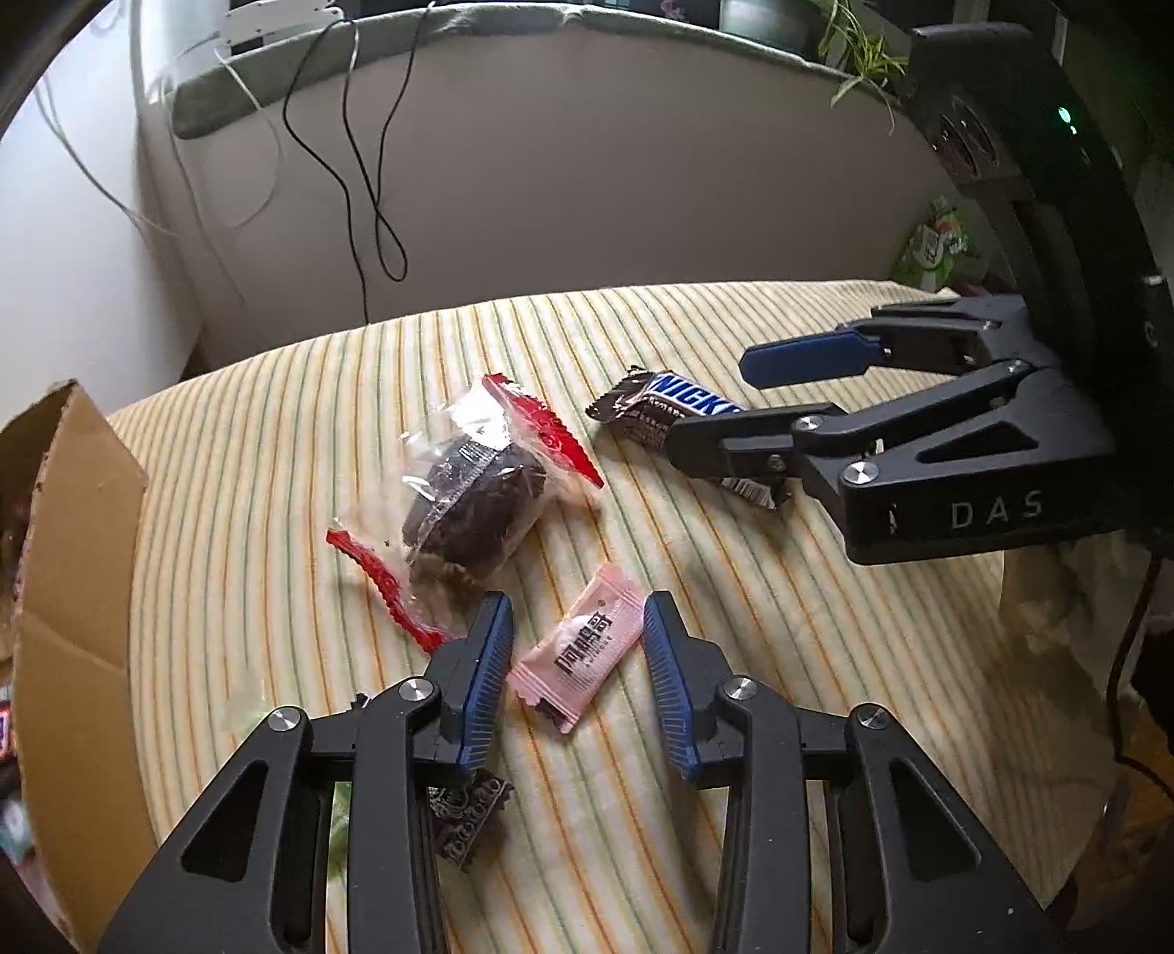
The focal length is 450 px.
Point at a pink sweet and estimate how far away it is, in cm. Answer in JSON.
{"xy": [582, 646], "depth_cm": 12.0}
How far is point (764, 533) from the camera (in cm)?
15.0
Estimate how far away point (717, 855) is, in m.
0.090
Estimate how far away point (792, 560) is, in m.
0.145
